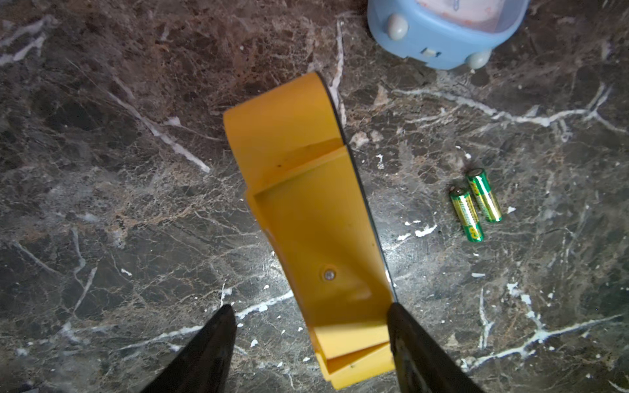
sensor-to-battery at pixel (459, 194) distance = 7 in
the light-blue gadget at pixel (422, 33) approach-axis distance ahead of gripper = 4 in
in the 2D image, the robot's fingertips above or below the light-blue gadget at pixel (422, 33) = below
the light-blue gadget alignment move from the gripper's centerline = right: 3 in, then up: 4 in
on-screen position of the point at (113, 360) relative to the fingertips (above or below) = below
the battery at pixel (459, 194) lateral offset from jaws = right: 5 in
